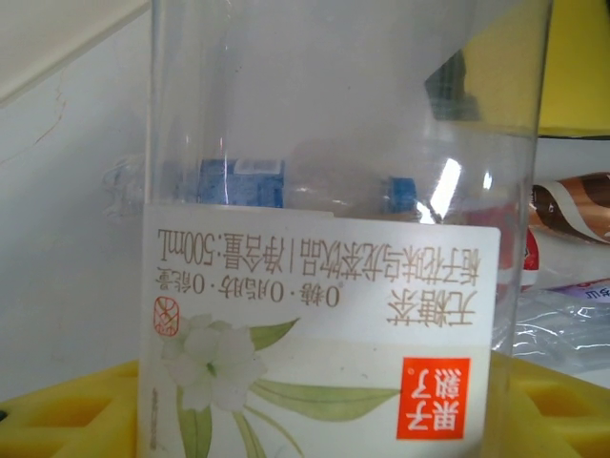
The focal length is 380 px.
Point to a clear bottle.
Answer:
(334, 238)

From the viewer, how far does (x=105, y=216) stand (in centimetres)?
32.2

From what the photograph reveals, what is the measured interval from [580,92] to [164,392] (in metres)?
0.145

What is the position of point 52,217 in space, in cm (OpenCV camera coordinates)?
(-21.9, -1.0, 32.2)

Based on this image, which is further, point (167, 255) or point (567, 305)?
point (567, 305)

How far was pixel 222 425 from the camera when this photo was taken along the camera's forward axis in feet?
0.184

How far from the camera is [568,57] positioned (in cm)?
12.1

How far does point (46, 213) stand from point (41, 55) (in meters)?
0.215

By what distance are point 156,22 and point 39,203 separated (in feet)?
0.773

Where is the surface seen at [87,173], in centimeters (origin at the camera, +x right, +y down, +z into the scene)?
(-20.2, -5.1, 34.3)

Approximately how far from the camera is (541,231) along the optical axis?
302mm

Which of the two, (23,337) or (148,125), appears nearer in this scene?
(23,337)

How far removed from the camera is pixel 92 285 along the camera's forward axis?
0.293m

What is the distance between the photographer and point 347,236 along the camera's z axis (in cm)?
5.7

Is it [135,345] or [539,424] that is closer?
[539,424]

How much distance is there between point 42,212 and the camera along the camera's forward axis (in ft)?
1.065

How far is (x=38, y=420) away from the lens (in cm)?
6.1
